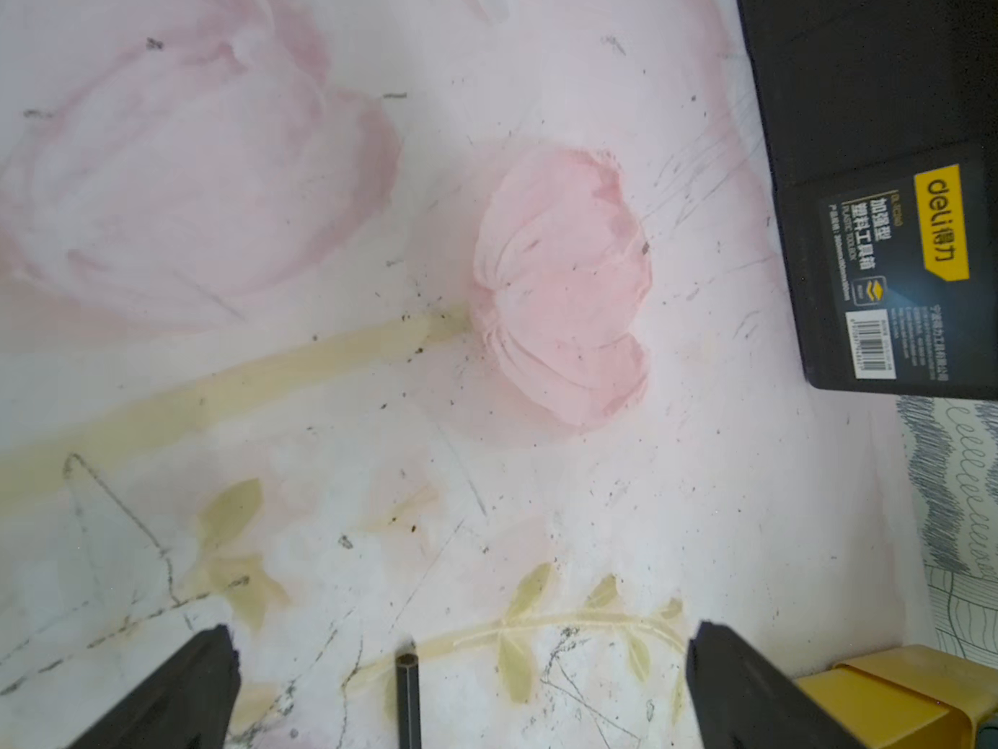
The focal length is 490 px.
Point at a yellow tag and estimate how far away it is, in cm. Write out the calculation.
Location: (937, 184)
Edge pixels: (936, 169), (949, 281)
Apparent size = √((949 - 936)² + (281 - 169)²) = 113 px
Physical size ≈ 5.3 cm
Depth = focal length × physical size / apparent size = 490 × 5.3 / 113 = 23.0 cm
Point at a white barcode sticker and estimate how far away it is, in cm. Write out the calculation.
Location: (870, 328)
Edge pixels: (866, 310), (876, 379)
Apparent size = √((876 - 866)² + (379 - 310)²) = 70 px
Physical size ≈ 4.1 cm
Depth = focal length × physical size / apparent size = 490 × 4.1 / 70 = 28.7 cm
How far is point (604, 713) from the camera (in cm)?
21.5
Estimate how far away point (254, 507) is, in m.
0.131
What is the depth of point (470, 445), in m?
0.171
